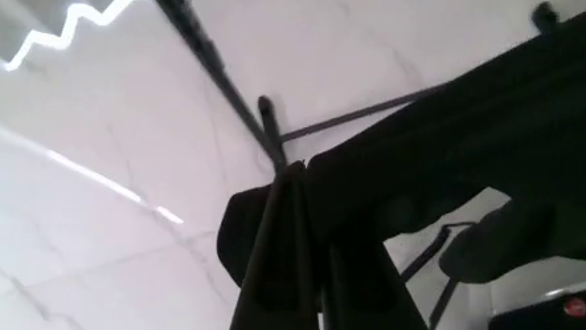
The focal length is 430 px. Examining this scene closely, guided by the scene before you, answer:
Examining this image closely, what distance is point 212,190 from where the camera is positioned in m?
1.122

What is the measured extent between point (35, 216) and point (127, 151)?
32.5 cm

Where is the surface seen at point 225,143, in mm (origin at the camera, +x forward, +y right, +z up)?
(1160, -184, 56)

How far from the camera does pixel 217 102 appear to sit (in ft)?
3.960

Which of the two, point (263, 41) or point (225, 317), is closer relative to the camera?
point (225, 317)

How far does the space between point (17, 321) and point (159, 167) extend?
21.69 inches

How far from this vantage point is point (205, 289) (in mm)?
1035

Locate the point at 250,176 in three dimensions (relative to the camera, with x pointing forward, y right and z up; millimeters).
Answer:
(1116, -112, -32)

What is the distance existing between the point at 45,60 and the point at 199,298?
92.9cm

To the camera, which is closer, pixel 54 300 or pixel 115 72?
pixel 54 300

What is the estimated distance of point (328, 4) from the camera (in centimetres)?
125.1

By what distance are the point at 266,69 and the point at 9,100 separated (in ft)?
2.742

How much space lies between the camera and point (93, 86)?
1297 mm

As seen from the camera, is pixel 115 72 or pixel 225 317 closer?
pixel 225 317

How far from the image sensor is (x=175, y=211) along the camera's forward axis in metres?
1.118

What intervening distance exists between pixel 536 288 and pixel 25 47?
5.104 feet

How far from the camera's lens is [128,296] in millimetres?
1059

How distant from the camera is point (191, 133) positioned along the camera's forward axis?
3.902 feet

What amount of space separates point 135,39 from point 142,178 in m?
0.458

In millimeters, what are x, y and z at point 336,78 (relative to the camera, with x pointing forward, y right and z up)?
(1171, 113, 227)

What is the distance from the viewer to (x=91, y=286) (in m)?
1.083
